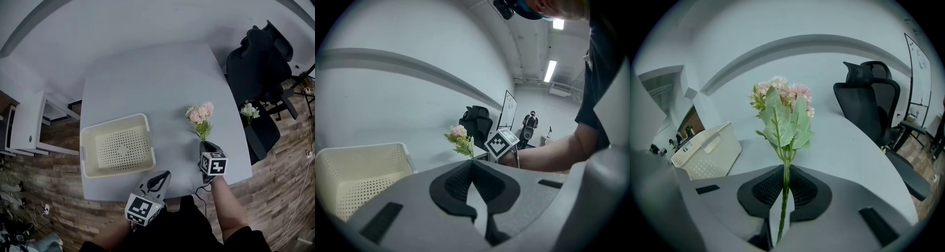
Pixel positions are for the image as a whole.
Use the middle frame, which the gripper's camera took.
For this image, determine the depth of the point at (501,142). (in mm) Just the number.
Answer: 198
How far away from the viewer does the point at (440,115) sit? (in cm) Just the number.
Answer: 105.6
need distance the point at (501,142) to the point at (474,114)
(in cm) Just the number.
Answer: 79.2
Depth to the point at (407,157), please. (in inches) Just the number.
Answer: 6.6
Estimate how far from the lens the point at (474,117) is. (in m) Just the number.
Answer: 1.000
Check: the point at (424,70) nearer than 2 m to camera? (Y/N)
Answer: Y.
